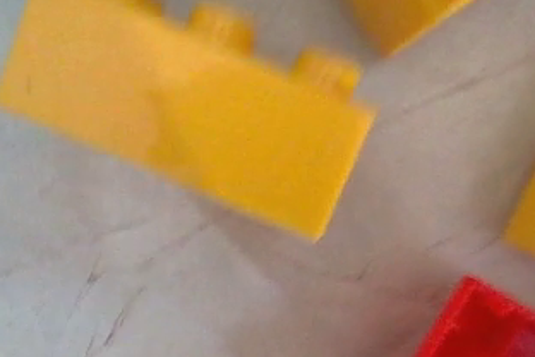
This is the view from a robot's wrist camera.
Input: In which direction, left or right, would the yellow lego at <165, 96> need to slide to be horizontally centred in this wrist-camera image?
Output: right
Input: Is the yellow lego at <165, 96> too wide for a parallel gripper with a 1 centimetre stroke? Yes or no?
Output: Yes.
